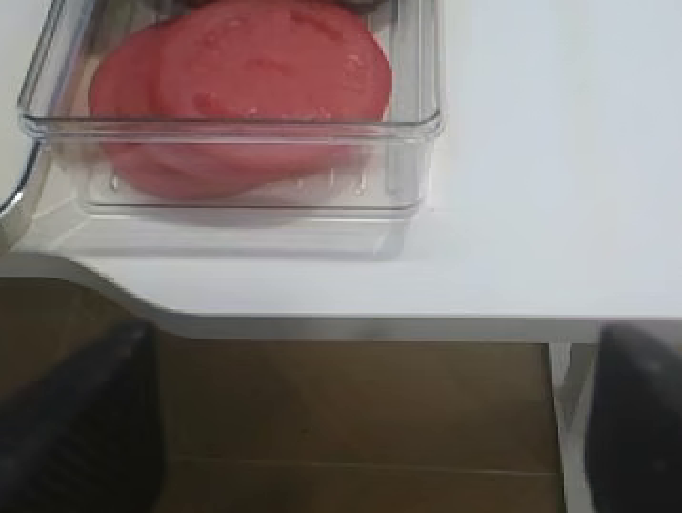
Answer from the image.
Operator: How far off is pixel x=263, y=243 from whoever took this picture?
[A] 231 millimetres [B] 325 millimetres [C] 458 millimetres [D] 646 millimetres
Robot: [B] 325 millimetres
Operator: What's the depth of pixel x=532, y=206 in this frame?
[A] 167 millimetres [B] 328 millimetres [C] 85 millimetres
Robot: [B] 328 millimetres
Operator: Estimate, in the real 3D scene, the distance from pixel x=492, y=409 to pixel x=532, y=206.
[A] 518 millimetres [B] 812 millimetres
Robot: [B] 812 millimetres
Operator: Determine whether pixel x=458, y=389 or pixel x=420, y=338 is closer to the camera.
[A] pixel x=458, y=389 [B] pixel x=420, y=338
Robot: [B] pixel x=420, y=338
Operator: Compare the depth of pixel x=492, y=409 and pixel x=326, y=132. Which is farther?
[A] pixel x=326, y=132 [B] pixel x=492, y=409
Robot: [B] pixel x=492, y=409
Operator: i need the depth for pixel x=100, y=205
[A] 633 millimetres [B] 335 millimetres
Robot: [B] 335 millimetres
